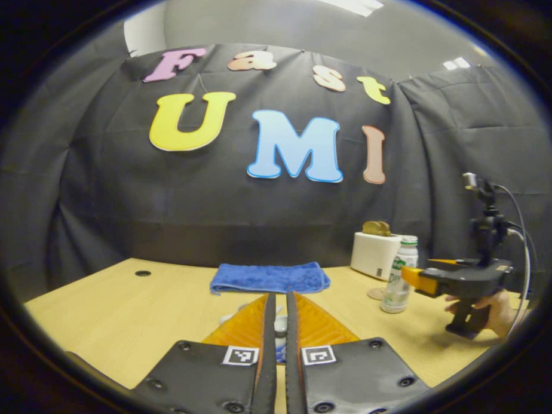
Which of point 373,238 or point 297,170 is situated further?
point 297,170

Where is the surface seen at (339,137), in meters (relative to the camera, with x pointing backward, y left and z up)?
(-0.778, -0.283, 0.356)

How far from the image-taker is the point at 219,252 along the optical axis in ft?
2.207

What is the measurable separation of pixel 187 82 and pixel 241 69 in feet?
0.937

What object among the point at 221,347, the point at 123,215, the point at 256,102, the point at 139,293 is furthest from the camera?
the point at 256,102

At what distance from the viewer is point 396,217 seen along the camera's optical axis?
2.682 ft

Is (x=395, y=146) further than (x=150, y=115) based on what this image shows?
Yes

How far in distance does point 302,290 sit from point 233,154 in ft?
1.919

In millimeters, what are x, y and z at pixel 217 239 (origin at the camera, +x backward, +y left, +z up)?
(-669, 214, -134)

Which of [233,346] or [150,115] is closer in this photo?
[233,346]

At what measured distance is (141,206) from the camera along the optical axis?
620 mm

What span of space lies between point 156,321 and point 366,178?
947 mm

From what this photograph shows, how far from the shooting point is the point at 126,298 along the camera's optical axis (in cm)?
32.7

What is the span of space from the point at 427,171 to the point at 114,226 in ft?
5.051

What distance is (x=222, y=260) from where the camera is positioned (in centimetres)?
67.5

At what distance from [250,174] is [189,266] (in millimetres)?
468

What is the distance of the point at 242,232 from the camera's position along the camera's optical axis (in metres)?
0.682

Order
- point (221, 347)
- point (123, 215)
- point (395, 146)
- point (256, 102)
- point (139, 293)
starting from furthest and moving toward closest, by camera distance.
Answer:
point (395, 146)
point (256, 102)
point (123, 215)
point (139, 293)
point (221, 347)

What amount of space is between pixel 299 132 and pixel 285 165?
0.186m

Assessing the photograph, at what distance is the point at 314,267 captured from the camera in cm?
62.3

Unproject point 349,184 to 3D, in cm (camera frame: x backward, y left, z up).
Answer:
(-77.1, -31.6, 11.1)

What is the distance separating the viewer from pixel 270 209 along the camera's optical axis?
27.49 inches

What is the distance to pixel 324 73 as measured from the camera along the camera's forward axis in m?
0.829
